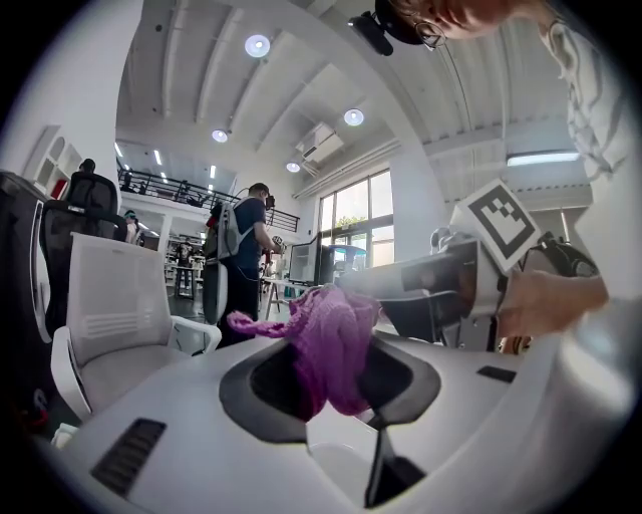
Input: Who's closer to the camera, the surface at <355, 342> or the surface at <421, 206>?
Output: The surface at <355, 342>.
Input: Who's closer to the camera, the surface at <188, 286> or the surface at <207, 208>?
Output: The surface at <188, 286>.
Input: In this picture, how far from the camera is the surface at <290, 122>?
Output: Approximately 4.01 m.
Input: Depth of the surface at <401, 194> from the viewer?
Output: Approximately 3.62 m.
